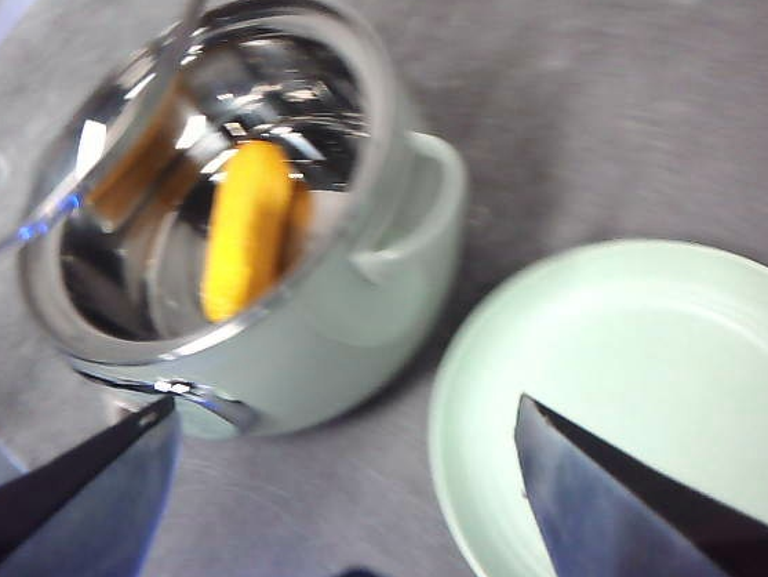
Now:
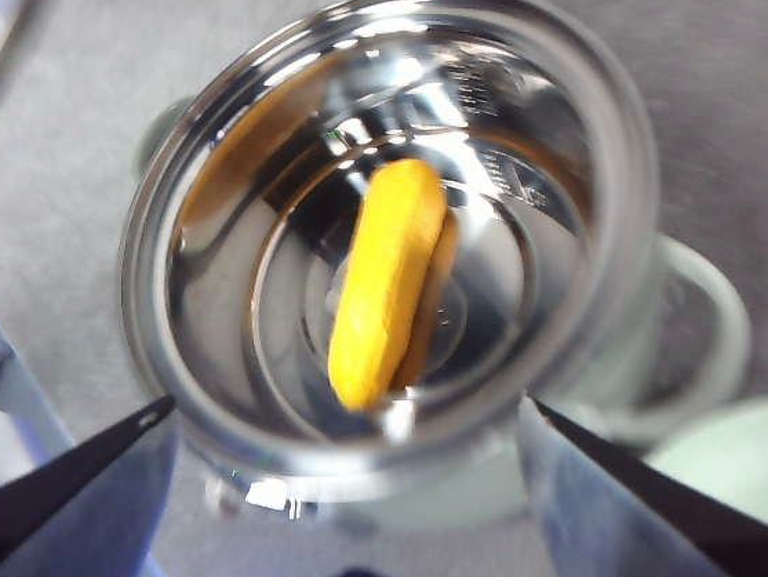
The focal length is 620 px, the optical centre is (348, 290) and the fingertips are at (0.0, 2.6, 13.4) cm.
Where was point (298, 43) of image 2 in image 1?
[144, 65]
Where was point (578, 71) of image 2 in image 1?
[343, 38]
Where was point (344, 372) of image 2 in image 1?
[217, 304]
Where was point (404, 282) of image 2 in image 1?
[260, 230]
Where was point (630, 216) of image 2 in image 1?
[384, 116]
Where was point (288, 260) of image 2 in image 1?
[178, 245]
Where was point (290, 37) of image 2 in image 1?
[136, 61]
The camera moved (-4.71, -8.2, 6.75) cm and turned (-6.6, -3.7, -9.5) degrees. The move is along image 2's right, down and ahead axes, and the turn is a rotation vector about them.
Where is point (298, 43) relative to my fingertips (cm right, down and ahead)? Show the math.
In image 1: (144, 65)
Lens distortion: small
Without the rotation = (144, 65) rotated by (6.6, 3.7, 9.5) degrees = (225, -44)
Disparity in y = -44 - 43 = -87 px
Pixels from centre = -44 - 290 = -334 px
Depth = (focal length · move down - pixels from centre · move ahead) / disparity = (620 · (-8.2) - (-334) · 6.75) / (-87) = (-5084 - (-2254.5)) / (-87) = -2829.5 / (-87) = 32.5 cm
Right of the camera = (x - centre x) · depth / focal length = (298 - 348) · 32.5 / 620 = -2.6 cm
Down from the camera = (y - centre y) · depth / focal length = (43 - 290) · 32.5 / 620 = -12.9 cm
Offset = (right, down, depth) - fingertips = (-2.6, -12.9, 32.5) - (0.0, 2.6, 13.4) = (-2.6, -15.5, 19.1) cm
Between the fingers? no
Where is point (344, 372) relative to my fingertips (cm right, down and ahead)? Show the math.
In image 1: (217, 304)
Lens distortion: small
Without the rotation = (217, 304) rotated by (6.6, 3.7, 9.5) degrees = (263, 215)
Disparity in y = 215 - 372 = -157 px
Pixels from centre = 215 - 290 = -75 px
Depth = (focal length · move down - pixels from centre · move ahead) / disparity = (620 · (-8.2) - (-75) · 6.75) / (-157) = (-5084 - (-506.25)) / (-157) = -4577.75 / (-157) = 29.2 cm
Right of the camera = (x - centre x) · depth / focal length = (344 - 348) · 29.2 / 620 = -0.2 cm
Down from the camera = (y - centre y) · depth / focal length = (372 - 290) · 29.2 / 620 = 3.9 cm
Offset = (right, down, depth) - fingertips = (-0.2, 3.9, 29.2) - (0.0, 2.6, 13.4) = (-0.2, 1.3, 15.8) cm
Between the fingers? no
